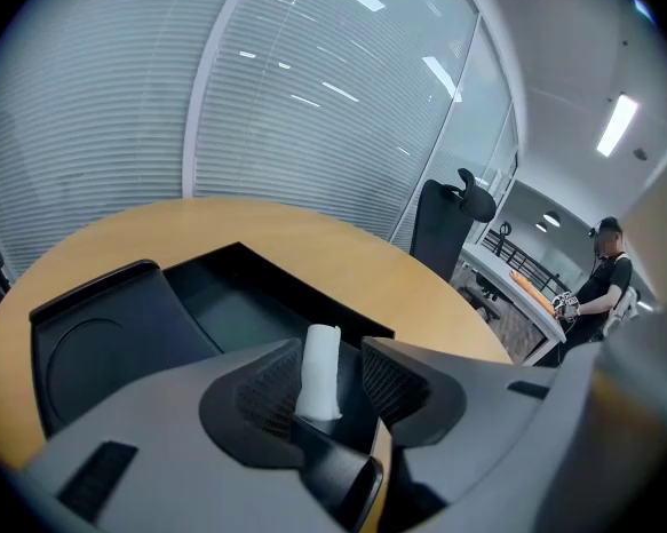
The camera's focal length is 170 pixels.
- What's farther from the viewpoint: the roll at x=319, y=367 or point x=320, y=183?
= point x=320, y=183
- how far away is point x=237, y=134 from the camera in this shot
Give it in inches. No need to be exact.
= 15
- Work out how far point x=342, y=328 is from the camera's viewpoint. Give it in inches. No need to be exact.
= 8
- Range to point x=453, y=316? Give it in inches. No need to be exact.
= 13
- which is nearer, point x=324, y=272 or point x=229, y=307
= point x=229, y=307
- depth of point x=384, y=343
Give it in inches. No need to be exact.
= 4
